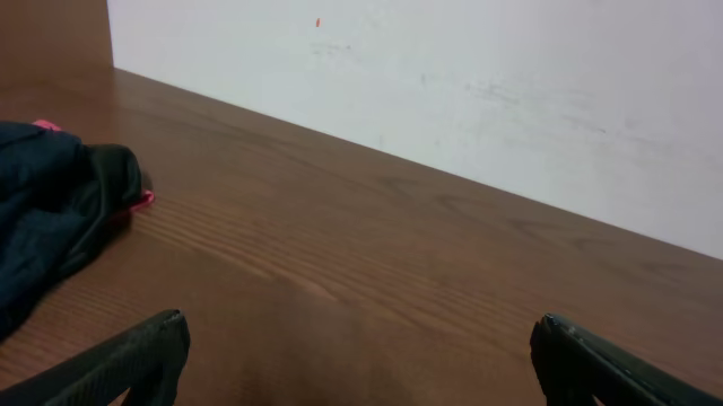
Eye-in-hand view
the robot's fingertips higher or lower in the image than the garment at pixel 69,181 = lower
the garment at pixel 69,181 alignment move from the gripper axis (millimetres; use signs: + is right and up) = -240, -42
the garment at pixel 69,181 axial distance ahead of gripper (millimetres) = 202
